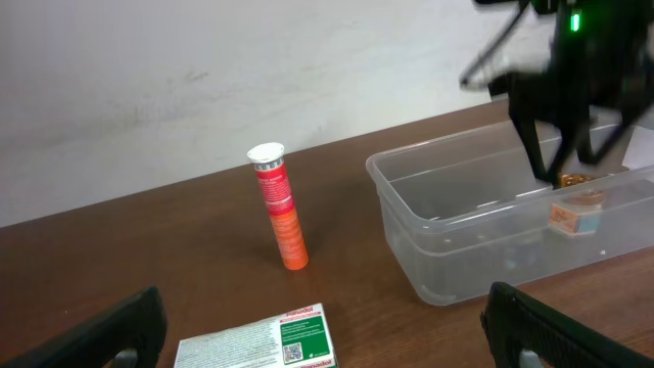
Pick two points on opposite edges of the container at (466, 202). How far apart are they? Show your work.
Physical size ≈ 16.2 cm
Edges: (503, 122), (542, 277)
Size in pixels = √((542 - 503)² + (277 - 122)²) = 160 px
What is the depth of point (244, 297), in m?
0.337
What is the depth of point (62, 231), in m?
0.530
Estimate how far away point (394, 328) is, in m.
0.278
